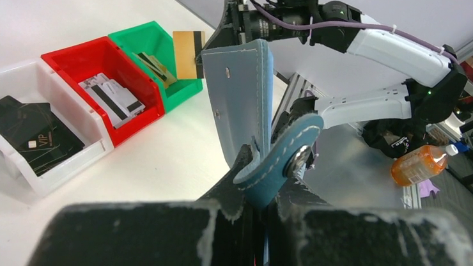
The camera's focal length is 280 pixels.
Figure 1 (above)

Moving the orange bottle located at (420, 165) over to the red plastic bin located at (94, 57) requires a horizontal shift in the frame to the left.
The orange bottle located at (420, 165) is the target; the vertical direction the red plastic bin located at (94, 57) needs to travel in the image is down.
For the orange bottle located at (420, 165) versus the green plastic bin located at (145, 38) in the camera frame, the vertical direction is down.
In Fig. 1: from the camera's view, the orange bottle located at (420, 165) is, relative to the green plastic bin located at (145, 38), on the right.
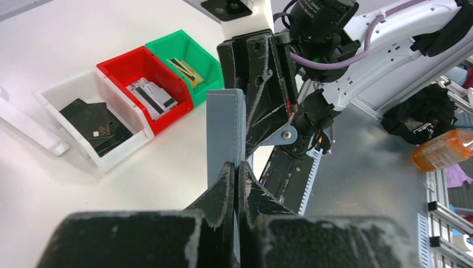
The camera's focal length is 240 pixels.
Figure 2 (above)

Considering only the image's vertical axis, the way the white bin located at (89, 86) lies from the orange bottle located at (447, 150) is up.
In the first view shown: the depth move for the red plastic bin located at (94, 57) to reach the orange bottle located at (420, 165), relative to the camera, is farther
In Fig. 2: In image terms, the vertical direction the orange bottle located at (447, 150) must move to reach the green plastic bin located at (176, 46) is up.
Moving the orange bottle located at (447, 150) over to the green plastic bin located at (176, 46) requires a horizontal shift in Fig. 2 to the left.
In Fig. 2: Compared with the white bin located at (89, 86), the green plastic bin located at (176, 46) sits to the right in the photo.
